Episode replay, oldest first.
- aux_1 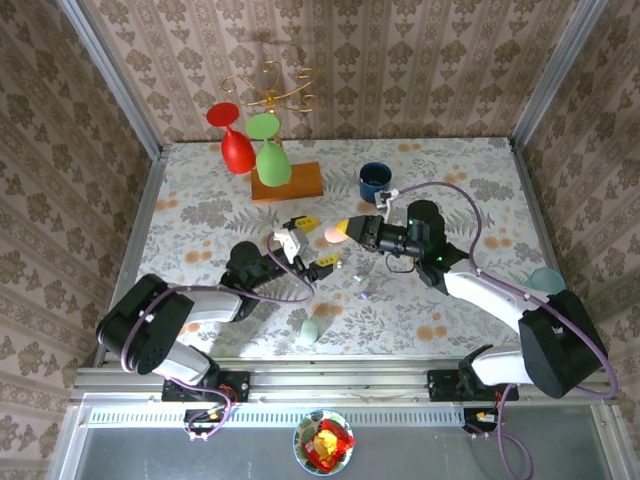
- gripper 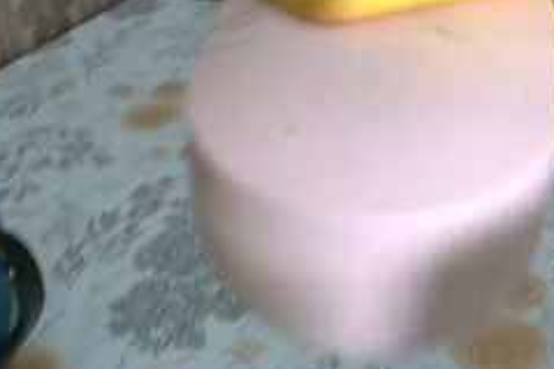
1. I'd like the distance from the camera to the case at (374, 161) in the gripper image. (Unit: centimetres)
Approx. 8.5 cm.
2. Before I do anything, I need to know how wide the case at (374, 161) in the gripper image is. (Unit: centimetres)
Approx. 3.6 cm.
